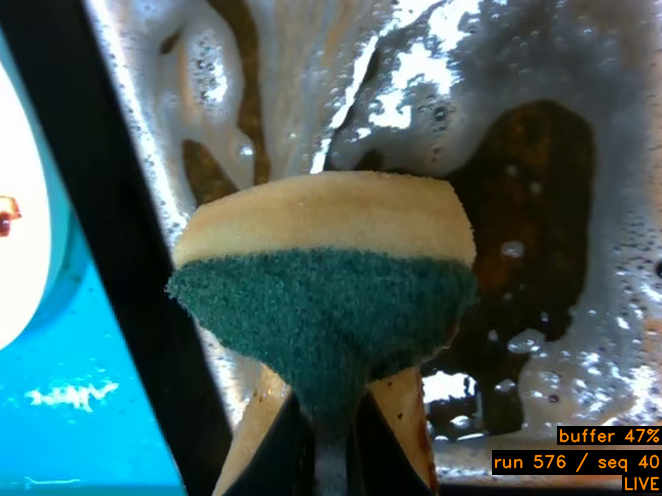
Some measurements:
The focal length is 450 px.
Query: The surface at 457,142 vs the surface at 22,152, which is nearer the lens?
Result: surface at 457,142
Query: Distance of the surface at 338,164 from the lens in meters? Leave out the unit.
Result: 0.148
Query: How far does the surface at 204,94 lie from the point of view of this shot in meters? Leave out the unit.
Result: 0.153
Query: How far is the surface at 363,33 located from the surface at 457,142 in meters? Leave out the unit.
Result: 0.043
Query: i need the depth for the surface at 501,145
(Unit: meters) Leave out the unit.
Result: 0.134
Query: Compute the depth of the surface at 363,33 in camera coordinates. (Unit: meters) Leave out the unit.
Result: 0.134
